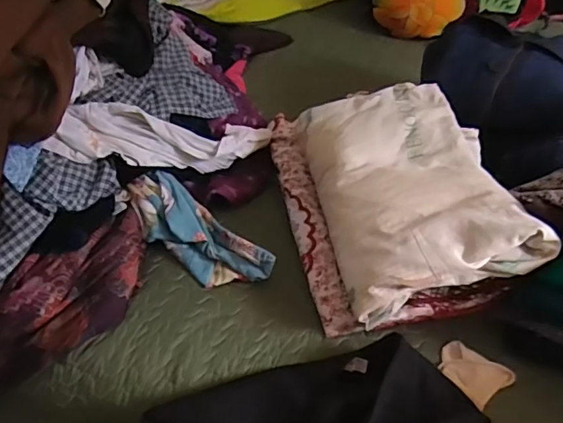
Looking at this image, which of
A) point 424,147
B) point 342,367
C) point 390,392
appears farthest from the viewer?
point 424,147

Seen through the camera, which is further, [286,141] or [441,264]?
[286,141]

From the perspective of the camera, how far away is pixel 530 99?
805 millimetres

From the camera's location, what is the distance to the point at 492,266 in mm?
606

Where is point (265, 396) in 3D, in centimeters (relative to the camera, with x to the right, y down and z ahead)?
(-1.7, 20.4, 56.8)

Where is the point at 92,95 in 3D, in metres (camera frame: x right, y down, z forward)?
(-0.283, -0.174, 0.779)

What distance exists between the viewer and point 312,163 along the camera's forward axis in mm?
795

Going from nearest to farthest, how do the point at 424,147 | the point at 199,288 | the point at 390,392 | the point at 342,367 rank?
the point at 390,392, the point at 342,367, the point at 199,288, the point at 424,147

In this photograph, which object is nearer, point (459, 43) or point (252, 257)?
point (252, 257)

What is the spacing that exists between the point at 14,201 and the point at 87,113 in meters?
0.161

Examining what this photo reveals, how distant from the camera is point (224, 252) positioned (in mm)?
723

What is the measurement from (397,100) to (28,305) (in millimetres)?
619

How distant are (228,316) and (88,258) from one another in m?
0.203

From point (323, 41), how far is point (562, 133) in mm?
794

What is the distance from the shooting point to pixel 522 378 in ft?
2.016

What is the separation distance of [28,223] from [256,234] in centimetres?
30.4

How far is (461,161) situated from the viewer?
753 mm

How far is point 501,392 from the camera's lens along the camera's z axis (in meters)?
0.575

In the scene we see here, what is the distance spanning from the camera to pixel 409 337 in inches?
25.19

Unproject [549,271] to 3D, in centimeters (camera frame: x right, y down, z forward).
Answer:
(31.9, 7.2, 60.2)

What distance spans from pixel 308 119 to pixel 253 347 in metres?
0.389

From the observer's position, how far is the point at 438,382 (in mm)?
557

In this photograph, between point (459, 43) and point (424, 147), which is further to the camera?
point (459, 43)
